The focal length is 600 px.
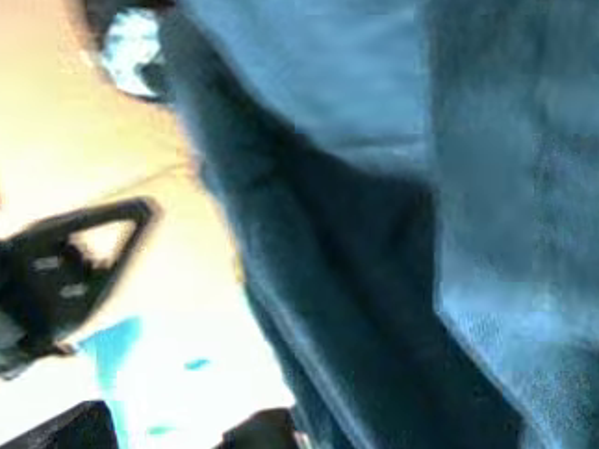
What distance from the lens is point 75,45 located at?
3.162 ft

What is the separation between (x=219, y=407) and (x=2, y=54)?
67.6 cm

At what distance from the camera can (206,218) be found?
1062mm

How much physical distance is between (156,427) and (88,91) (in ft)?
1.939

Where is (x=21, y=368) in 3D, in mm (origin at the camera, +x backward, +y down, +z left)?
(-367, 80, 152)

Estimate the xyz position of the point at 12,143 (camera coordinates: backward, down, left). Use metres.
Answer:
(-0.993, -0.121, 0.423)

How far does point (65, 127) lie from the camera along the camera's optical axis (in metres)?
0.997

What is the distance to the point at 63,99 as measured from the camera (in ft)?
3.231

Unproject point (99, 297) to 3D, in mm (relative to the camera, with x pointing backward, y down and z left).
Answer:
(-381, 43, 115)

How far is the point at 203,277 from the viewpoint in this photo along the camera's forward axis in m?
1.092

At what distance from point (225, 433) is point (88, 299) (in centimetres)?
27.5

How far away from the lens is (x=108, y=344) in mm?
1090

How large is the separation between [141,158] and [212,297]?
0.875ft

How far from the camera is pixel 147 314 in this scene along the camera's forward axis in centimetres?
109.2

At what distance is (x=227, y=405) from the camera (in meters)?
1.155

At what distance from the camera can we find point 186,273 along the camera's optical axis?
108.5 cm
